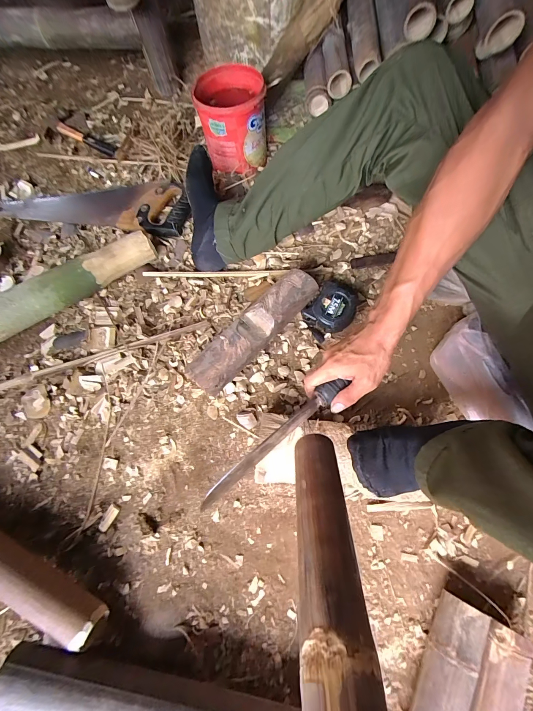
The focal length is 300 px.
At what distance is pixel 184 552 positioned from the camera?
1.542ft

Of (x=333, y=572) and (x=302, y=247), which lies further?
(x=302, y=247)

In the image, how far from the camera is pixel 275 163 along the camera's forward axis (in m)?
0.515

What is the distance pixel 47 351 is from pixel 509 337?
29.18 inches

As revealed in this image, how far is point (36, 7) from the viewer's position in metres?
0.630

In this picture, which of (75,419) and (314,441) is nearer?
(314,441)

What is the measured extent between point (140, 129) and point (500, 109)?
76.0cm

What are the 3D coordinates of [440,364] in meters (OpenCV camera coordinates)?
(0.303, 0.015, 0.530)

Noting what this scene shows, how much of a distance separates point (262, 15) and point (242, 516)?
3.392ft

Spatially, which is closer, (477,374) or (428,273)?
(428,273)

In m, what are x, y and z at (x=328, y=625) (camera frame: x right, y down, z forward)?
(0.046, 0.201, 0.226)

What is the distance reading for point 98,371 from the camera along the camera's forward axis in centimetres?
54.9

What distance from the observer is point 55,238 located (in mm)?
667

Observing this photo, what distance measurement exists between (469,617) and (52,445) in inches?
26.51

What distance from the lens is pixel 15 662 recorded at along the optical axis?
37.3cm

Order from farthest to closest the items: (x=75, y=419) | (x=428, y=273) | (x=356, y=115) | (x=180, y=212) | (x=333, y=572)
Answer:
(x=180, y=212) → (x=75, y=419) → (x=356, y=115) → (x=428, y=273) → (x=333, y=572)

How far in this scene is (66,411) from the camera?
0.535 meters

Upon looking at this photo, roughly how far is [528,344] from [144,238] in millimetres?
611

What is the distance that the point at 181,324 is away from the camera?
23.53 inches

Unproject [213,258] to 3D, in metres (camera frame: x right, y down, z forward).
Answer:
(-0.101, -0.186, 0.587)

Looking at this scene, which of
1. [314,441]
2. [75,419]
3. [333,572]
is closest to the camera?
[333,572]

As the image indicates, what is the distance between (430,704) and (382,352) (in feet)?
1.439

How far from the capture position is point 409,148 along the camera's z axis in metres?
0.410
